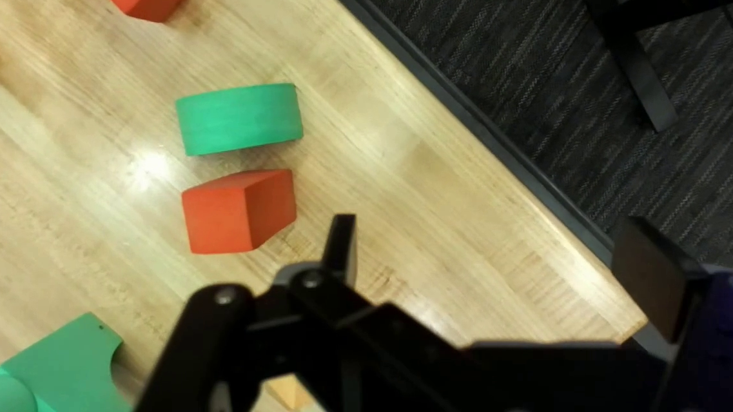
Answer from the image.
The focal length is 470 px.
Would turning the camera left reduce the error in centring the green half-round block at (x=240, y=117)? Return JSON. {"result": "yes"}
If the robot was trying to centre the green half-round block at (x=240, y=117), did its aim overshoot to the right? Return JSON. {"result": "yes"}
